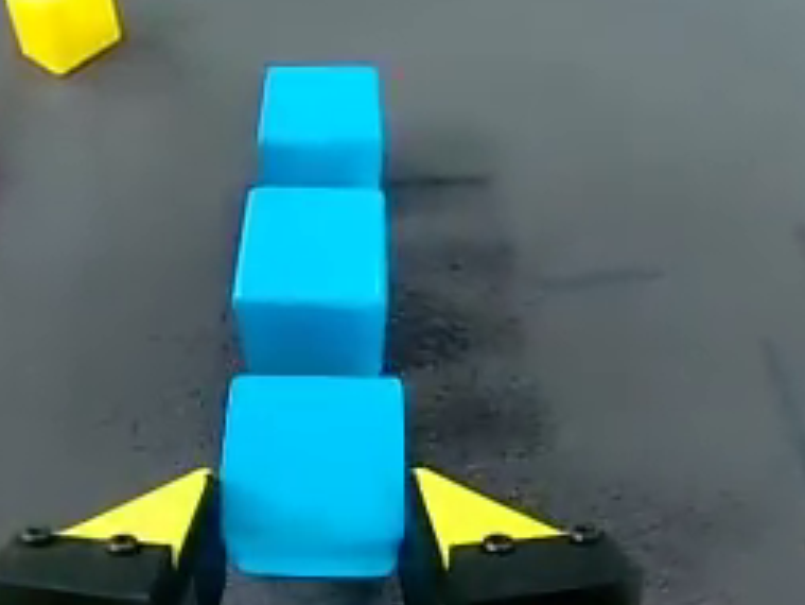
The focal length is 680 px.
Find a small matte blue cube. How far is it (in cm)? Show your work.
Location: (310, 479)
Edge pixels: (217, 477), (405, 477)
Size in pixels = 405 - 217 = 188 px
Physical size ≈ 3.1 cm
Depth = focal length × physical size / size in pixels = 680 × 3.1 / 188 = 11.2 cm
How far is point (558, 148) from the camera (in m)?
0.198
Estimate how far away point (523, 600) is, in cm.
7.0
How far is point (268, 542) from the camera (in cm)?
10.1
